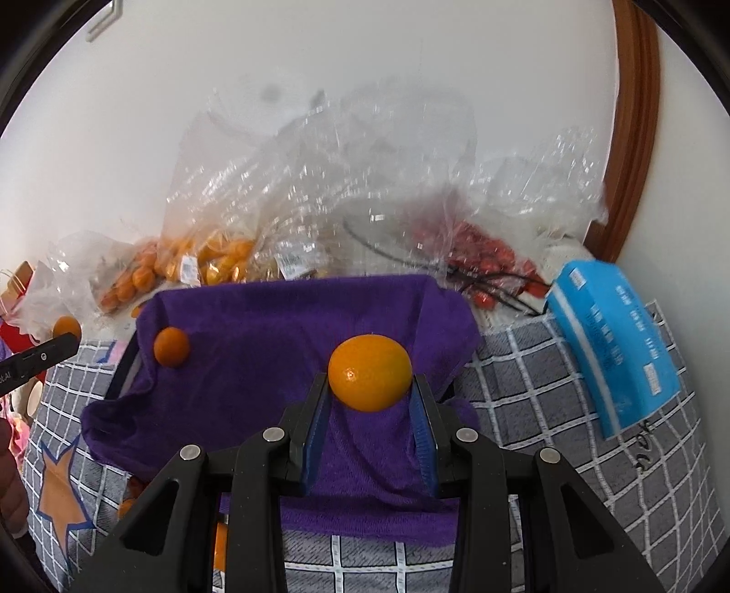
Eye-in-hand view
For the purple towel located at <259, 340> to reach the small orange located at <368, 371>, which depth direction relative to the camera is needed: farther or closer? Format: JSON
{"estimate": "closer"}
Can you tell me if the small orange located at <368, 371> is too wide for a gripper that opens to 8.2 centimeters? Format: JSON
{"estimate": false}
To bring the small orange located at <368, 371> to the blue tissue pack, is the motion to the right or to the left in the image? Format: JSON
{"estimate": "right"}
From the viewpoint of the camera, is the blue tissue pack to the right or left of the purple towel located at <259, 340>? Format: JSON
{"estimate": "right"}
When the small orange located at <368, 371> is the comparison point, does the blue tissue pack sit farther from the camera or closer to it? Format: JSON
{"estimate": "farther"}
